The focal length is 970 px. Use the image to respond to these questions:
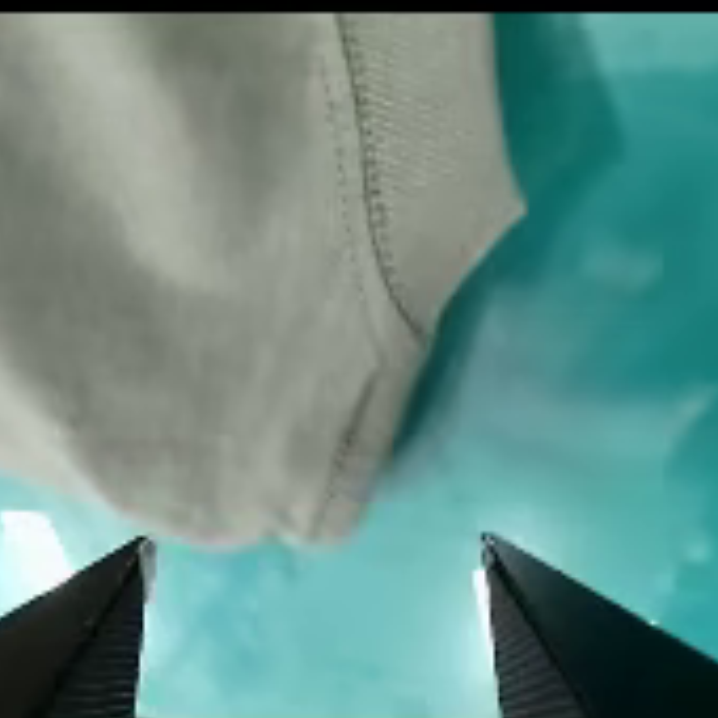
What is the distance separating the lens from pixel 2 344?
196 millimetres

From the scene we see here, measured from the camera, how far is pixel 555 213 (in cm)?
16.8

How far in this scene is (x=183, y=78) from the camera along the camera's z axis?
160mm

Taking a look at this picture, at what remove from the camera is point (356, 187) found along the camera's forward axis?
16.5cm

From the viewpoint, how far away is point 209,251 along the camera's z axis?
0.178 metres

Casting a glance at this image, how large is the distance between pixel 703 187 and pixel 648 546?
74mm

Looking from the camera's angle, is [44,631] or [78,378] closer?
[44,631]

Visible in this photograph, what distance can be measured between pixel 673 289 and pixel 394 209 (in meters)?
0.048

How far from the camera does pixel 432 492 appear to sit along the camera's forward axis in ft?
0.678

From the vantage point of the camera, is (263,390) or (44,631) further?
(263,390)

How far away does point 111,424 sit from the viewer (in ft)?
0.679

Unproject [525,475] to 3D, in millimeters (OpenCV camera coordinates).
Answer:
(33, 23, 197)

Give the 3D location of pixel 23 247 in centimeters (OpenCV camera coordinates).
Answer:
(-6.6, -2.2, 18.6)

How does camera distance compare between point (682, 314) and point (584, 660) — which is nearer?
point (584, 660)

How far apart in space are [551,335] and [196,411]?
0.075 m

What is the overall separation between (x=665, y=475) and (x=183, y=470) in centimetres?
9.9

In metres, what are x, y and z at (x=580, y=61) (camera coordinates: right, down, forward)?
(0.034, -0.045, 0.156)

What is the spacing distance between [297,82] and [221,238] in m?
0.031

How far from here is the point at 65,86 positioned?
0.565ft

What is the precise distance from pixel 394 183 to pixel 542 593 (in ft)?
0.229

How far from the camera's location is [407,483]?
207mm
